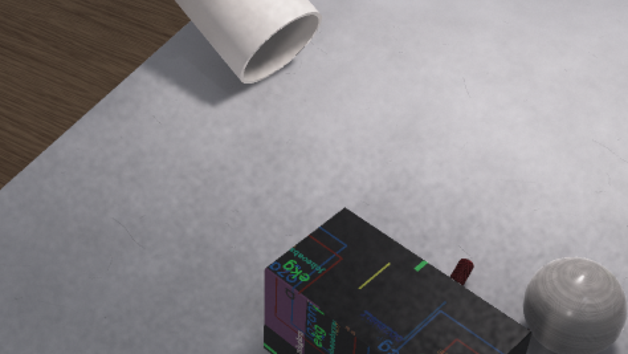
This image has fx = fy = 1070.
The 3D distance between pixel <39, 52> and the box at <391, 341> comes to 138.0 centimetres.
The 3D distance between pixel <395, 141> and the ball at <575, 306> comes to 21.0 centimetres.
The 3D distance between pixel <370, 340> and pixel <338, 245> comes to 6.5 centimetres.
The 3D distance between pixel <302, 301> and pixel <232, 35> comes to 24.9 centimetres.
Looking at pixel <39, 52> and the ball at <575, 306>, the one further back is pixel <39, 52>.
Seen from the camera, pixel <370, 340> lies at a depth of 54.9 centimetres.
